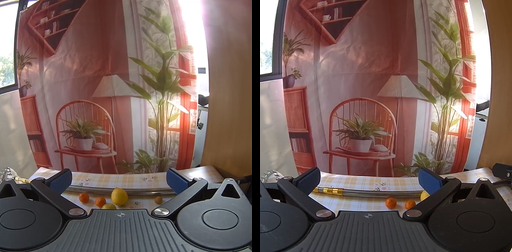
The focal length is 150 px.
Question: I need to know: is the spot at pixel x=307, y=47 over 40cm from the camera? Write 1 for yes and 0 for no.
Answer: 1

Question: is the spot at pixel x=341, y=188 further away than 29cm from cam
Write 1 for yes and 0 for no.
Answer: 1

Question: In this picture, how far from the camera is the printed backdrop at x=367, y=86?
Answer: 81.0cm

